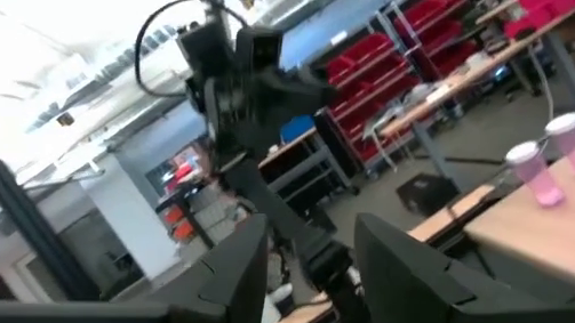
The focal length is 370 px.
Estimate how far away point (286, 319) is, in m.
0.80
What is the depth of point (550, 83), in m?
3.43
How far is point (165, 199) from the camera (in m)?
2.61
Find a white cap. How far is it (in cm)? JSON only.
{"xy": [566, 122], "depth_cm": 35.6}
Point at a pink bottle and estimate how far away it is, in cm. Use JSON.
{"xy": [526, 161], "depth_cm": 35.7}
